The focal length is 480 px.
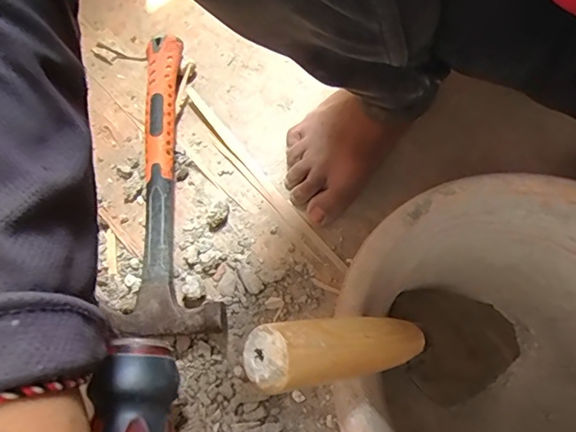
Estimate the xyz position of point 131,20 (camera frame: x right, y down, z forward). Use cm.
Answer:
(-17.9, -22.4, 55.4)

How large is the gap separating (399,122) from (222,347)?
0.896ft

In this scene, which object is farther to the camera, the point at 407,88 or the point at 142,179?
the point at 142,179

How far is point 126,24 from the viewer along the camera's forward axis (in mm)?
552

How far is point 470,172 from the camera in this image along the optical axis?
0.510 m

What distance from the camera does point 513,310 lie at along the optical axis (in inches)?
16.74

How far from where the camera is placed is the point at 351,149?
1.555ft

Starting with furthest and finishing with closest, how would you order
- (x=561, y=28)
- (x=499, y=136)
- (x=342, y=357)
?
(x=499, y=136), (x=561, y=28), (x=342, y=357)

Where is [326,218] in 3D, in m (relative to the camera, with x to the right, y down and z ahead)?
(0.038, 0.003, 0.472)

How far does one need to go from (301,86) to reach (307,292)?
0.225 meters

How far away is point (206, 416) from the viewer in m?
0.428

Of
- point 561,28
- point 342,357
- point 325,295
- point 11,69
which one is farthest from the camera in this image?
point 325,295

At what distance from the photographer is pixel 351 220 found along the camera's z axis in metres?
0.485

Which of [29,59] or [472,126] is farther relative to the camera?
[472,126]

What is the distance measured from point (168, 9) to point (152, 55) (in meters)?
0.086

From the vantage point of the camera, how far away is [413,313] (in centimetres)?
37.8

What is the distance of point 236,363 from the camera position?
0.447 m

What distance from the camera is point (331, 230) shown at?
0.481 metres

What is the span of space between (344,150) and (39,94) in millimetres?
359

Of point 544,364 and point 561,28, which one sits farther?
point 544,364

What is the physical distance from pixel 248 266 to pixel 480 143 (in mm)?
275

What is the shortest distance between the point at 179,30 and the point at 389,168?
0.283 metres

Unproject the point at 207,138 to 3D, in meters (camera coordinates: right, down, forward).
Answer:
(-0.085, -0.082, 0.512)
